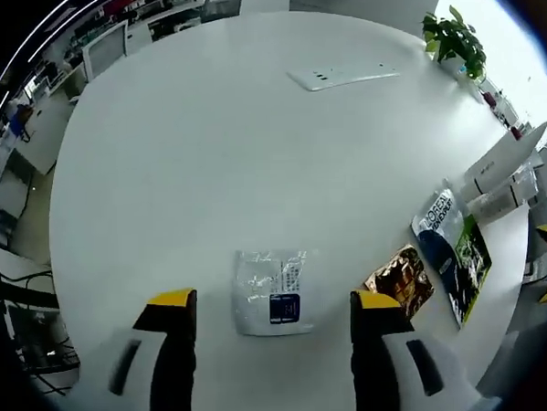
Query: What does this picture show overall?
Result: A gripper's two fingers reach over a white table holding several small packets, a flat white object and a potted plant, with an office-like room behind.
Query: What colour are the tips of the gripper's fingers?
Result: The tips of the fingers are yellow.
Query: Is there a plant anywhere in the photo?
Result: Yes, there is a leafy plant at the upper right.
Query: Estimate how far from the lens the flat white panel at pixel x=343, y=77 is. (Unit: cm) No need to be exact. Return JSON.
Result: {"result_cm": 24}
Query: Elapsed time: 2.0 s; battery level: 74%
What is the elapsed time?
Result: 2.0 s
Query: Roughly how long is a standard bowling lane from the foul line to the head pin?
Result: It is about 18 metres, or 60 feet, long.
Query: what's the real distance the gold sachet at pixel x=399, y=278 to the flat silver sachet at pixel x=273, y=292
(Unit: cm) No need to be exact. Return JSON.
Result: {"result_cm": 11}
